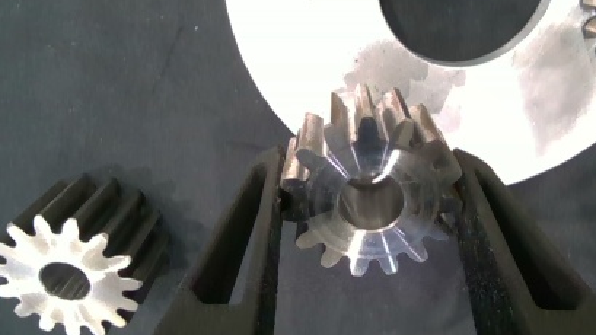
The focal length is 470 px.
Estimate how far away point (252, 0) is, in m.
0.137
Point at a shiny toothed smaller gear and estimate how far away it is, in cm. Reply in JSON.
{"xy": [82, 246], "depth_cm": 14.7}
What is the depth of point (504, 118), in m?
0.152
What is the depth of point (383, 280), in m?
0.191
